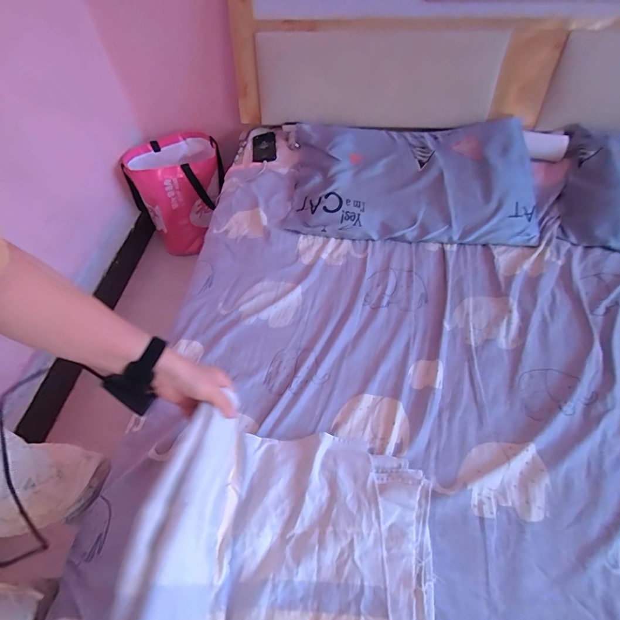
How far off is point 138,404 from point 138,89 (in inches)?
55.29

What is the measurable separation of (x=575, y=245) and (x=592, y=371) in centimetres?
38.9

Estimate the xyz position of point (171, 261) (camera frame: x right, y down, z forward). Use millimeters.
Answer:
(-602, -210, 1523)

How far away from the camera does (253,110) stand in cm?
122.5

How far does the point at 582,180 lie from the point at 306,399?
102.3 cm

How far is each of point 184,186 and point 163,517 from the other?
119.4 cm

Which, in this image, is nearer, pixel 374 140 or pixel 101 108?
pixel 374 140

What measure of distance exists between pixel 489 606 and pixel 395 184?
1.000 metres

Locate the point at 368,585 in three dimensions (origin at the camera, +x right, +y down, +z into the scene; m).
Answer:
(0.086, 0.409, 0.519)

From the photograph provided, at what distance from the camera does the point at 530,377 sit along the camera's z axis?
2.461 feet

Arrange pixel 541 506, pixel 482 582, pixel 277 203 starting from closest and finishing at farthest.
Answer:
1. pixel 482 582
2. pixel 541 506
3. pixel 277 203

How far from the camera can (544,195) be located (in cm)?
108.6

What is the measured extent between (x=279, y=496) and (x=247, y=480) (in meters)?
0.064

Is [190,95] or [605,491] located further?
[190,95]

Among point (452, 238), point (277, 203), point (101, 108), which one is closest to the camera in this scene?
point (452, 238)

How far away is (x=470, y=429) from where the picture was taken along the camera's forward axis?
69.4 centimetres

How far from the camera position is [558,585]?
549mm

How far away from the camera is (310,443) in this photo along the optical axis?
2.158 ft

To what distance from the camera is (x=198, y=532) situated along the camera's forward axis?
1.668 ft

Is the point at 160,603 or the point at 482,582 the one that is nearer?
the point at 160,603

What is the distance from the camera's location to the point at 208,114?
1.315 metres

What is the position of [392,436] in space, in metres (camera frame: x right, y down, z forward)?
(0.161, 0.248, 0.687)

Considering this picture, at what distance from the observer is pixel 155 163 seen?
1.431 metres
